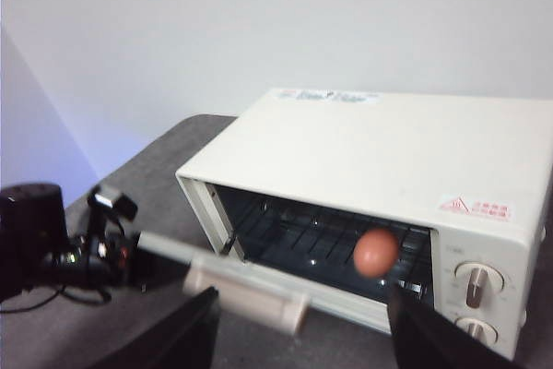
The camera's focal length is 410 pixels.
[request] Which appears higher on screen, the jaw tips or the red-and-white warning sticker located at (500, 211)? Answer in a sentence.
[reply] The red-and-white warning sticker located at (500, 211) is higher in the frame.
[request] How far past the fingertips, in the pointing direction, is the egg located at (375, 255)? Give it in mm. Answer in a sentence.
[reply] Looking down the gripper's axis, the fingertips are behind the egg located at (375, 255) by 264 millimeters.
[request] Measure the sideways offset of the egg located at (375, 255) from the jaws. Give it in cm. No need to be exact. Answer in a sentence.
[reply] The left-right offset of the egg located at (375, 255) with respect to the end effector is 7 centimeters to the right.
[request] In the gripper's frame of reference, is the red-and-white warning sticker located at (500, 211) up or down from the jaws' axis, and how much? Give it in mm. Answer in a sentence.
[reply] The up/down move of the end effector in its own frame that lines it up with the red-and-white warning sticker located at (500, 211) is 52 millimeters down.
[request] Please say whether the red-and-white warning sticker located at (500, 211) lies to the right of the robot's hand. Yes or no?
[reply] Yes.
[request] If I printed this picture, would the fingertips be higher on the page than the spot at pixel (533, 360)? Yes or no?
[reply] Yes.
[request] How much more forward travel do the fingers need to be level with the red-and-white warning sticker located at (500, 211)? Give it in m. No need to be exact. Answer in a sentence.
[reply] The forward offset of the red-and-white warning sticker located at (500, 211) from the gripper's fingertips along the tool axis is 0.19 meters.
